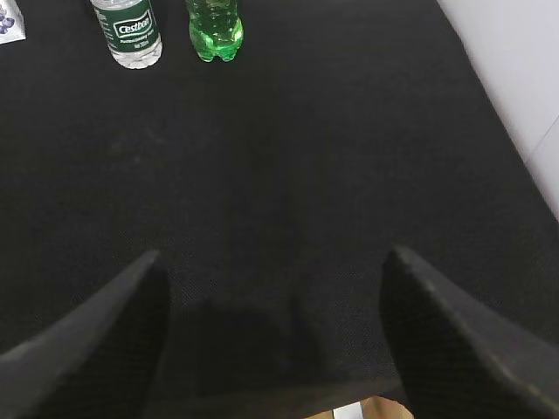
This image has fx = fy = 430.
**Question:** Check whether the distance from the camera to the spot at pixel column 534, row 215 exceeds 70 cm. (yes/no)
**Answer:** No

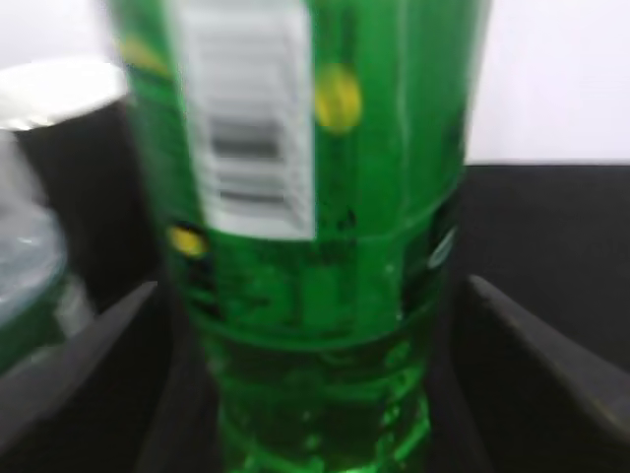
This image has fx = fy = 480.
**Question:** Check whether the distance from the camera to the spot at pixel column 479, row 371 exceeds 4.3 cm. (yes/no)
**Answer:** Yes

